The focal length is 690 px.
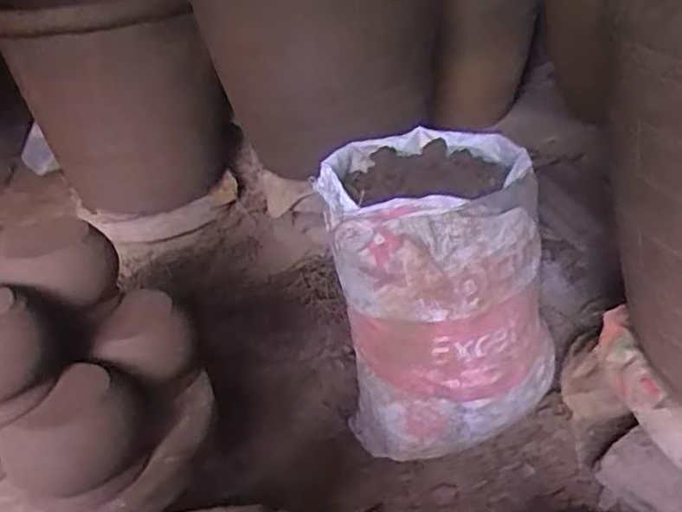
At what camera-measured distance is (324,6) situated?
27.89 inches

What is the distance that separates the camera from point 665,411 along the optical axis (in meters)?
0.661

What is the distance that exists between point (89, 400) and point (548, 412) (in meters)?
0.643

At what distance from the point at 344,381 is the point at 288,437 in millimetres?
133

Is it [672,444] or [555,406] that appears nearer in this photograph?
[672,444]

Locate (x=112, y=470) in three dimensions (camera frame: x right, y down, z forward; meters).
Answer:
(-0.237, 0.221, 0.713)

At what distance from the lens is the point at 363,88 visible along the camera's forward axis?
1.015 meters

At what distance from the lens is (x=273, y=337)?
4.230 feet

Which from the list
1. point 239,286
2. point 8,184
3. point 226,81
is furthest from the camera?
point 8,184

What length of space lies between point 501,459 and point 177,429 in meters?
0.461

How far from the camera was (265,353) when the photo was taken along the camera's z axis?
4.181ft

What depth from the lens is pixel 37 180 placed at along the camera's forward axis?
70.09 inches

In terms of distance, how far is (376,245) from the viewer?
2.757 ft

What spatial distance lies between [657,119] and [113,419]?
0.563m

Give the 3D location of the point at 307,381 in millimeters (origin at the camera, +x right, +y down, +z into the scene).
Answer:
(-58, 219, 1202)

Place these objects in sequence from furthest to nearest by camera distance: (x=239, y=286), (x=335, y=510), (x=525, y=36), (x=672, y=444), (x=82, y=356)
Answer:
(x=525, y=36) > (x=239, y=286) > (x=335, y=510) > (x=82, y=356) > (x=672, y=444)

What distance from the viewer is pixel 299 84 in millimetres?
972

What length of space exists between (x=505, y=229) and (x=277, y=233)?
69.5 cm

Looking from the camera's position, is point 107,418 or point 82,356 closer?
point 107,418

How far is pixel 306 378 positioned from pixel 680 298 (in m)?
0.755

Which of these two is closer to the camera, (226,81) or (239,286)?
(226,81)

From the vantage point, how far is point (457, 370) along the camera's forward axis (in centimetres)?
89.7

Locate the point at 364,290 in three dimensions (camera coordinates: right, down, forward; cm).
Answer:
(3.0, 4.4, 88.0)
